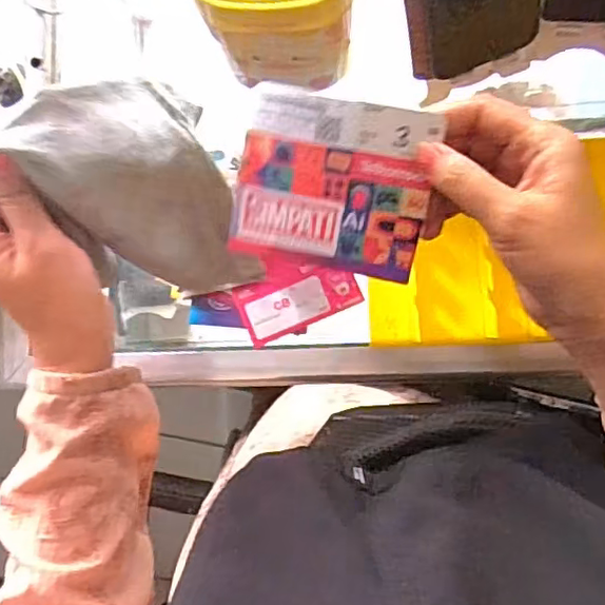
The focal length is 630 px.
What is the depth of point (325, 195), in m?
0.326
